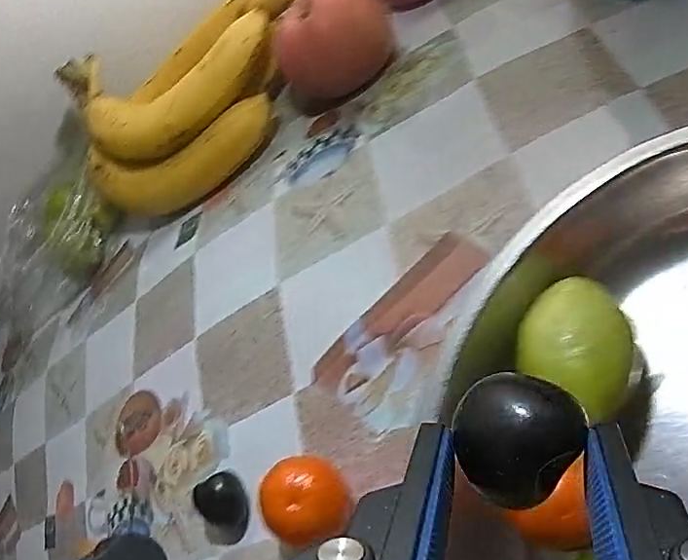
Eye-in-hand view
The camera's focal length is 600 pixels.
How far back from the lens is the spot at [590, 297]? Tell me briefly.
From the lens, the spot at [590, 297] is about 6.9in away.
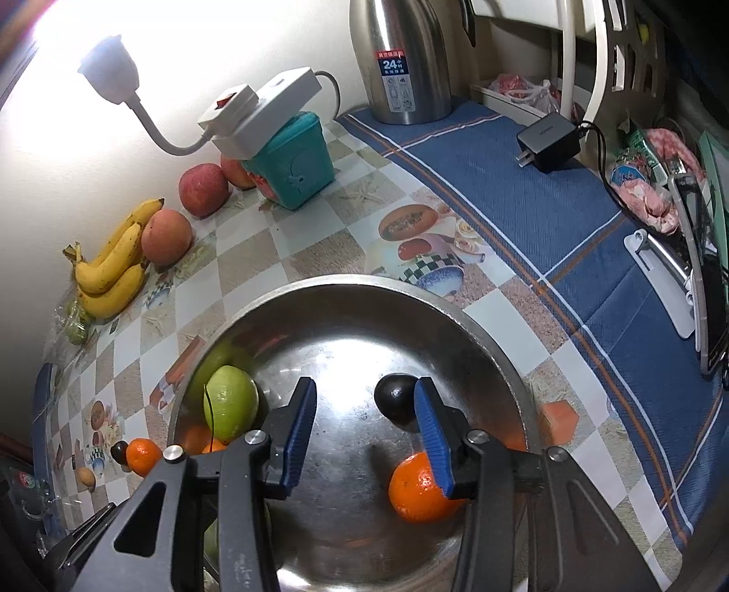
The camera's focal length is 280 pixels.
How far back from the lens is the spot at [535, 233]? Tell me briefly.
From the lens, the spot at [535, 233] is about 7.8in away.
